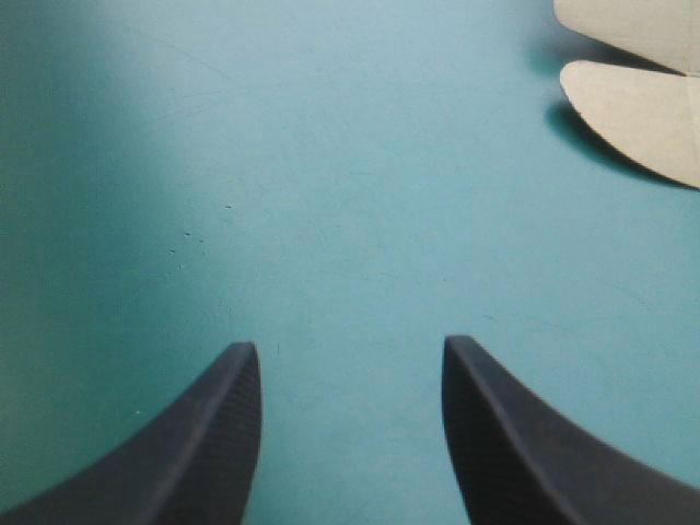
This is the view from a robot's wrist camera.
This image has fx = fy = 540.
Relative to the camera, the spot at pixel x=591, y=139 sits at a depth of 356 millimetres.
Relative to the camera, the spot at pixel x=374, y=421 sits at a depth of 256 millimetres.
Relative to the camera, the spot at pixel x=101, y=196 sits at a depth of 333 millimetres.
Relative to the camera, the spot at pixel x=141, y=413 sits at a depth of 260 millimetres.
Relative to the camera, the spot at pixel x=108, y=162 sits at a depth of 348 millimetres.
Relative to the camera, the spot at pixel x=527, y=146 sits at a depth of 353 millimetres.
